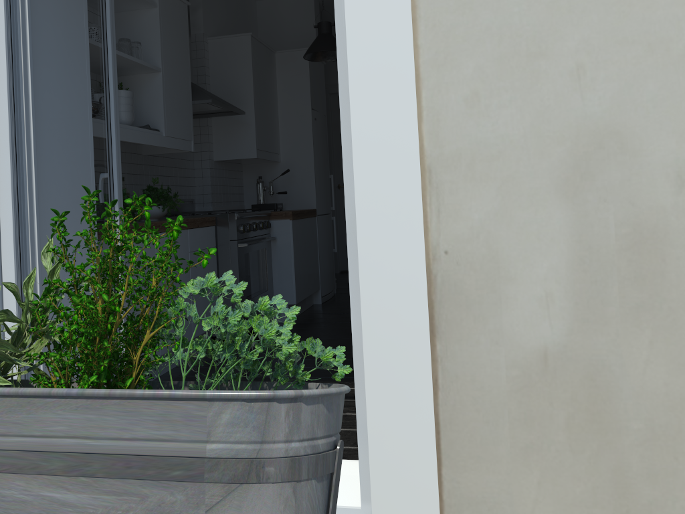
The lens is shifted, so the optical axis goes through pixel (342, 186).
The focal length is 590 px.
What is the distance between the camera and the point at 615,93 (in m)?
1.35

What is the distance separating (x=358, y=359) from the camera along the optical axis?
1672 millimetres

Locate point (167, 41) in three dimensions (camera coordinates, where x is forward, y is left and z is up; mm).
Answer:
(3779, 1122, 933)

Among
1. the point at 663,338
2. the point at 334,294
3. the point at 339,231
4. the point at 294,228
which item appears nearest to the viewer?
the point at 663,338

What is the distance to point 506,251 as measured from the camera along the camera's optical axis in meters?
1.39

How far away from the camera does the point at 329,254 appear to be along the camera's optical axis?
573 centimetres

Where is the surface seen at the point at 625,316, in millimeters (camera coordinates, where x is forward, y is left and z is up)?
(1338, -642, -295)

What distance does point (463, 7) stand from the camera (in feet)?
4.66

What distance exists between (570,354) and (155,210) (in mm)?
2740

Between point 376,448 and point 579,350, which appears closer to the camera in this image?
point 579,350

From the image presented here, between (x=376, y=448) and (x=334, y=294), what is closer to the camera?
(x=376, y=448)

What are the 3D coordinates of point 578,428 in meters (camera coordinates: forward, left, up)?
(1.35, -0.54, -0.56)

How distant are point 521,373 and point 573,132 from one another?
22.7 inches

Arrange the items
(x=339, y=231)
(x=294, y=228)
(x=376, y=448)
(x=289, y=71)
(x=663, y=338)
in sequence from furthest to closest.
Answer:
(x=339, y=231) → (x=289, y=71) → (x=294, y=228) → (x=376, y=448) → (x=663, y=338)

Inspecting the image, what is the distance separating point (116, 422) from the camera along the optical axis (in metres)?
0.51

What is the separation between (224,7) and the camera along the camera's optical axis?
17.6 feet

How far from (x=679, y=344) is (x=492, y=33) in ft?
2.70

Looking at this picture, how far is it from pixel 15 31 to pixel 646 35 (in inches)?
75.7

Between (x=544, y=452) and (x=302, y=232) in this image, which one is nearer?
(x=544, y=452)

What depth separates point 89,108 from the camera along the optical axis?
1042 centimetres

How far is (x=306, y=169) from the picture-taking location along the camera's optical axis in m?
5.45

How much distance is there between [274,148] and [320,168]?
50cm

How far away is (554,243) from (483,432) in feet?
1.57
